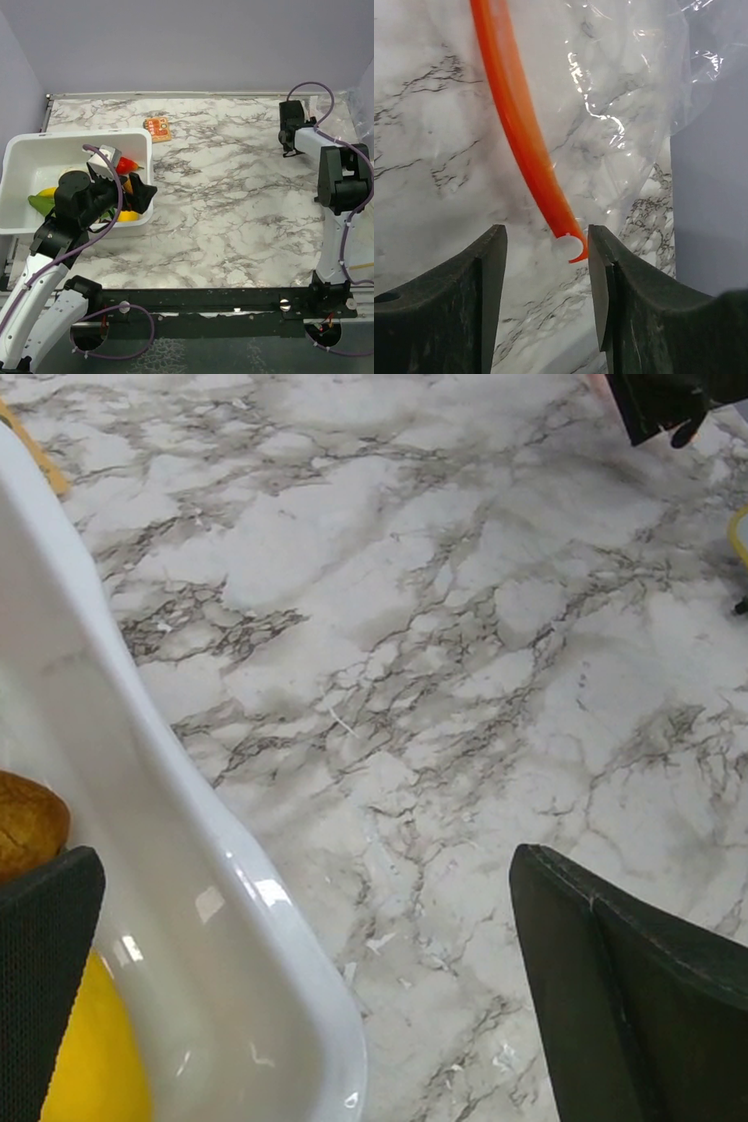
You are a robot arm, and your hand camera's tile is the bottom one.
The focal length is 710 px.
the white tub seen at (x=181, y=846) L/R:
left
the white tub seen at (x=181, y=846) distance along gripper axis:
2.5in
